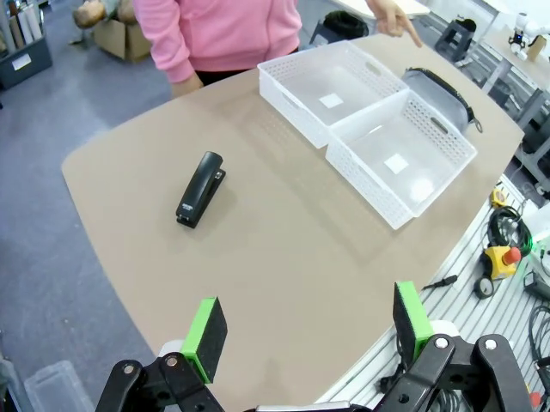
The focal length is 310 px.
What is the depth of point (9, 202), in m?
1.34
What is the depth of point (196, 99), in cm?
62.2
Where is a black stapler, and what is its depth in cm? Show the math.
Location: (204, 182)
Edge pixels: (182, 223), (219, 156)
Size in the image = sqrt((219 - 182)**2 + (223 - 156)**2) = 77 px
True size ~ 12.1 cm
Distance from the camera = focal length * true size / size in the image = 310 * 12.1 / 77 = 48.7 cm
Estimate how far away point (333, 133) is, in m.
0.53
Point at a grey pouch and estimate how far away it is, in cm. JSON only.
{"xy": [438, 93], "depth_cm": 67.4}
